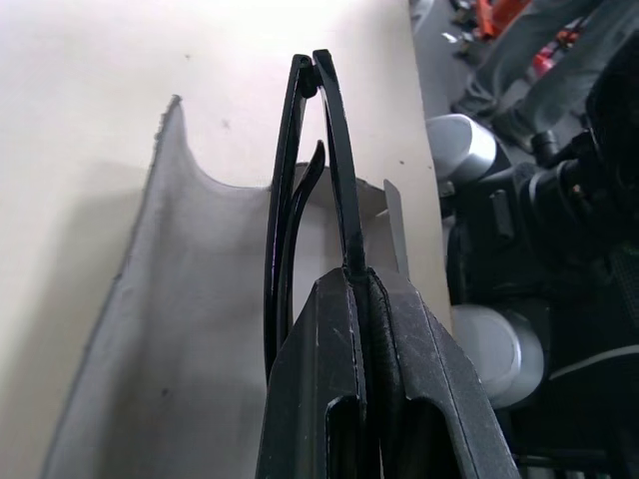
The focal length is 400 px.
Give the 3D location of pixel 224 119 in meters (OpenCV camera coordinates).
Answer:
(-0.042, -0.057, 0.178)

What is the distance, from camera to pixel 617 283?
32.1 cm

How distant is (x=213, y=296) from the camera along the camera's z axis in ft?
0.465

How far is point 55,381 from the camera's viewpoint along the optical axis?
0.372ft

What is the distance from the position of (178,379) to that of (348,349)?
0.276 feet

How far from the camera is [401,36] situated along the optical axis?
265 millimetres

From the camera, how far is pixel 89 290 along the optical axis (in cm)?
12.7

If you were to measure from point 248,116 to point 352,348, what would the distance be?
0.148 meters

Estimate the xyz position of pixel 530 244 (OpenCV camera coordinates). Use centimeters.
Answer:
(17.8, 0.1, 32.2)

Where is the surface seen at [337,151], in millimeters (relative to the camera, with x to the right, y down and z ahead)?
(5, -23, 97)

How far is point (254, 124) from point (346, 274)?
0.121 meters

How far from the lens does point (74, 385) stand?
4.51 inches

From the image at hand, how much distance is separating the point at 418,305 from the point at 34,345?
0.113m

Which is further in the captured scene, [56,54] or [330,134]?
[56,54]

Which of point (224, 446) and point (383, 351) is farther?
point (224, 446)

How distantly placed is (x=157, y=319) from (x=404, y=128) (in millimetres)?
168

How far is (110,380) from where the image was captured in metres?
0.119

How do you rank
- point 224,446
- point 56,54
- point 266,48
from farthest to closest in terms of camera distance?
point 266,48, point 56,54, point 224,446

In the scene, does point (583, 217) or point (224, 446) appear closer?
point (224, 446)

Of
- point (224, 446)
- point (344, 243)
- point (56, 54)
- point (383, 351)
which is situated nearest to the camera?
point (383, 351)

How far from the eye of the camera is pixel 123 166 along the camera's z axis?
0.150 metres

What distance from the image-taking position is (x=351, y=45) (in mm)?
240

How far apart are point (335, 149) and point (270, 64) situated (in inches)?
5.24
